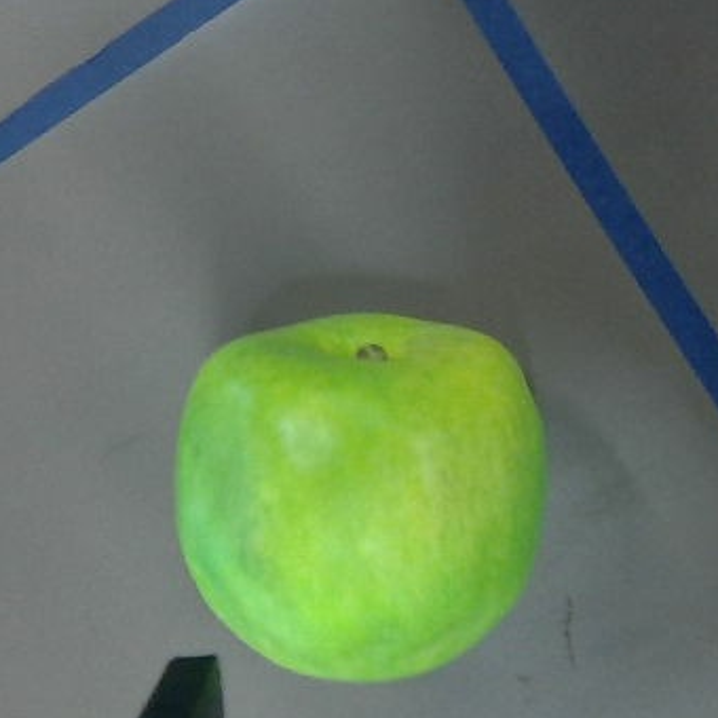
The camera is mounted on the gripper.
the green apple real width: 76 mm
